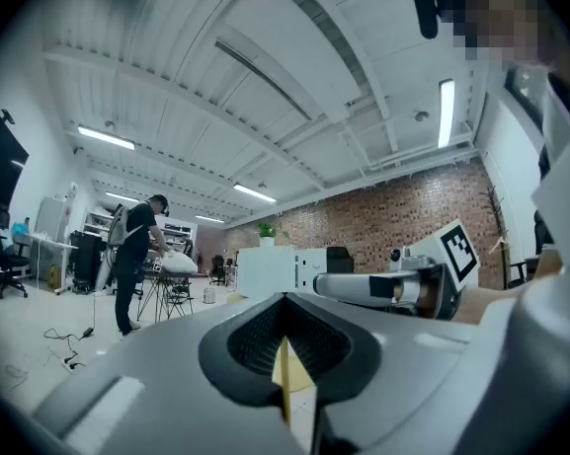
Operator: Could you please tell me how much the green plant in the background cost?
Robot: Can't tell from the photo.
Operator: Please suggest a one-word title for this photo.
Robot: Workshop
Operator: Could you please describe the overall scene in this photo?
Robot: A wide-angle view shows a bright indoor workspace with a white ceiling, strip lights and a brick wall at the back. A person in dark clothes stands on the left, leaning over a table with a white item on it. In the foreground are pale gripper parts with dark jaws, and a black-and-white square marker is on the right.
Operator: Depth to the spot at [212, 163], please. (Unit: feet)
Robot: ~9.6 ft
